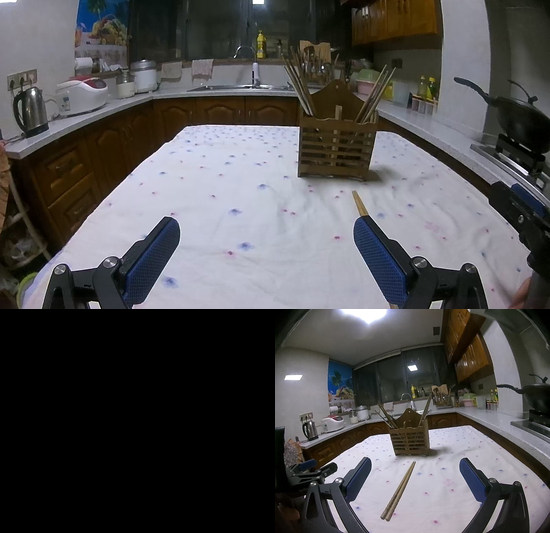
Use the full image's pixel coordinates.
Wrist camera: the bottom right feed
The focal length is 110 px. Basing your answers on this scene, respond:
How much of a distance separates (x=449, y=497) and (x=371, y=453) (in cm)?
41.6

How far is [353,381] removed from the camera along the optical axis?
2.152 m

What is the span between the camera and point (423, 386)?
201.5 cm

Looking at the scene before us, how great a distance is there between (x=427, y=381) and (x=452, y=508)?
2.136m

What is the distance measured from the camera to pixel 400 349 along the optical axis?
1.872 meters

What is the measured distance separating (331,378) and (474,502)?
97.35 inches

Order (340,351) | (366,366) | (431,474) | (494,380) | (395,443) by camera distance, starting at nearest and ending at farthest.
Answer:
(431,474) → (395,443) → (494,380) → (340,351) → (366,366)

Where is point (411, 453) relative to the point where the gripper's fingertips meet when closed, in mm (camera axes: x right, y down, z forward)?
(-15, 70, 290)

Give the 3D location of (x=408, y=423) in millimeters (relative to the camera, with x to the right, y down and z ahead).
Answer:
(-25, -17, 418)

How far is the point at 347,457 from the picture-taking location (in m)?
0.441

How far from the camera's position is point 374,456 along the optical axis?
0.446 m

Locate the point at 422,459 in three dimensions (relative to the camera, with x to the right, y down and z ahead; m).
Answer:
(0.026, 0.115, 0.373)

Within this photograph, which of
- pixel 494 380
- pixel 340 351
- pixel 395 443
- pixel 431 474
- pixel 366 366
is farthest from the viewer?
pixel 366 366

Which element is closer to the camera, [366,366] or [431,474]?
[431,474]

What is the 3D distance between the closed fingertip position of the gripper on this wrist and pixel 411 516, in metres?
0.134

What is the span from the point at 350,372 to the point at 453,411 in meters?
2.525

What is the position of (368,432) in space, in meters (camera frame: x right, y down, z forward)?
(-0.767, 0.090, 1.645)

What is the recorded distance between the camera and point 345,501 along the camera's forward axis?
4.1 cm

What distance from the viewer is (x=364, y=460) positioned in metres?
0.091

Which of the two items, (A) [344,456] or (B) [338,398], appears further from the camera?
(B) [338,398]

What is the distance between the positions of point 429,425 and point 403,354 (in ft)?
5.640

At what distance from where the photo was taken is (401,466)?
13.43 inches

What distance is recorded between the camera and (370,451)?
1.650 ft

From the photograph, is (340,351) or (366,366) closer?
(340,351)

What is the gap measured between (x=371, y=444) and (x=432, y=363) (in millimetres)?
2025

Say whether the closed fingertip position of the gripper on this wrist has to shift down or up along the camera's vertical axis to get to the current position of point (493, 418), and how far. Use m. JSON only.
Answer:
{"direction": "up", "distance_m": 0.098}

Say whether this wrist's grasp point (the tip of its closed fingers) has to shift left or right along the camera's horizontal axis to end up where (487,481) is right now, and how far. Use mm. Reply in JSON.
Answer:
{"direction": "right", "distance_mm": 52}
